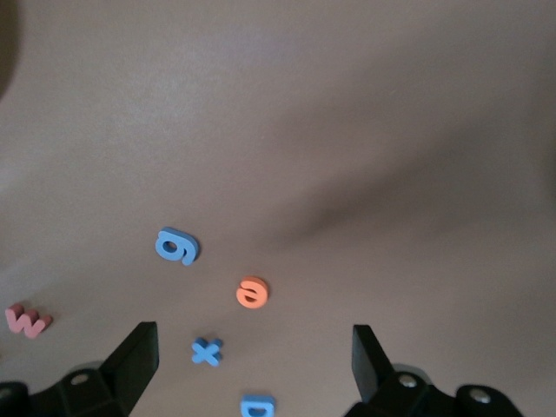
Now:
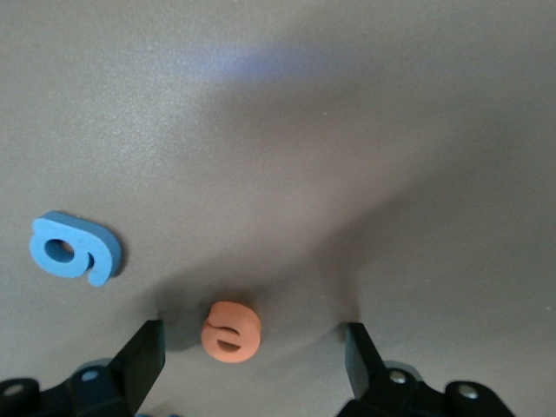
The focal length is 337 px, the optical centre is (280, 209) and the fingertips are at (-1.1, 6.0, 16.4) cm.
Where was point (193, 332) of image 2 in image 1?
[232, 291]
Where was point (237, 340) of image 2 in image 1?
[255, 296]
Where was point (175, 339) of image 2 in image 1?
[222, 294]
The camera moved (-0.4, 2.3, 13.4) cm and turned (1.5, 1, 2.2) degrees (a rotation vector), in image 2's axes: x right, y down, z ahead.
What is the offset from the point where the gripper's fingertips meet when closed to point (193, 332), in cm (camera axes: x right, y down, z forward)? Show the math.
In image 1: (232, 291)
Lens distortion: small
With the camera's turn undone = (232, 291) rotated by (-1.5, -1, -2.2) degrees = (229, 303)
Parallax in x = 229 - 193 = 36 px
Pixels from centre = 229 - 280 = -51 px
Depth = (focal length × move right - pixels from centre × move ahead) / parallax = (337 × (-0.4) - (-51) × 13.4) / 36 = (-134.8 - (-683.4)) / 36 = 548.6 / 36 = 15.2 cm
Right of the camera = (x - centre x) × depth / focal length = (193 - 280) × 15.2 / 337 = -3.9 cm
Down from the camera = (y - centre y) × depth / focal length = (332 - 209) × 15.2 / 337 = 5.5 cm
Offset = (right, down, depth) - fingertips = (-3.9, 5.5, 15.2) - (-1.1, 6.0, 16.4) = (-2.8, -0.5, -1.2) cm
Between the fingers? maybe
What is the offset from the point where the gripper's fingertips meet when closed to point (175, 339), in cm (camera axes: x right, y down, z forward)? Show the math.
In image 1: (222, 294)
Lens distortion: small
With the camera's turn undone = (222, 294) rotated by (-1.5, -1, -2.2) degrees = (219, 306)
Parallax in x = 219 - 175 = 44 px
Pixels from centre = 219 - 280 = -61 px
Depth = (focal length × move right - pixels from centre × move ahead) / parallax = (337 × (-0.4) - (-61) × 13.4) / 44 = (-134.8 - (-817.4)) / 44 = 682.6 / 44 = 15.5 cm
Right of the camera = (x - centre x) × depth / focal length = (175 - 280) × 15.5 / 337 = -4.8 cm
Down from the camera = (y - centre y) × depth / focal length = (339 - 209) × 15.5 / 337 = 6.0 cm
Offset = (right, down, depth) - fingertips = (-4.8, 6.0, 15.5) - (-1.1, 6.0, 16.4) = (-3.7, 0.0, -0.9) cm
Between the fingers? maybe
